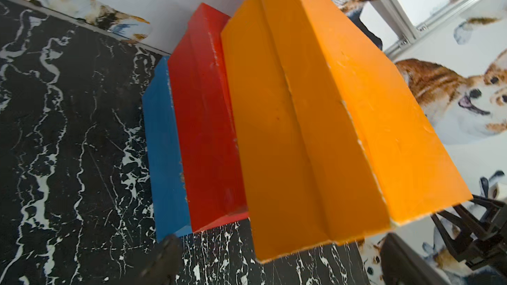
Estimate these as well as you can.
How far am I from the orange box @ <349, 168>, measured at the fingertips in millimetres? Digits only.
63

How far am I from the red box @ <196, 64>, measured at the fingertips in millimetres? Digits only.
263

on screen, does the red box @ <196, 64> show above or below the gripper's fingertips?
above

